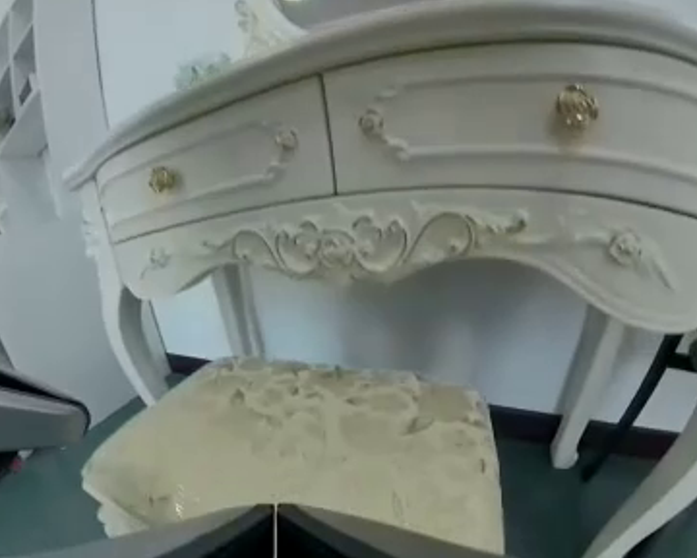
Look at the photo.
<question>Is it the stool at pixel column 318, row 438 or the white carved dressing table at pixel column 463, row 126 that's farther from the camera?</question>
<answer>white carved dressing table</answer>
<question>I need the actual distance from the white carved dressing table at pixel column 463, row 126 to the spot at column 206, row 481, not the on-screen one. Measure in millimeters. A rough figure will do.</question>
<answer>337</answer>
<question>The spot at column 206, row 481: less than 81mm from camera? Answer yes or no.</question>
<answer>No</answer>
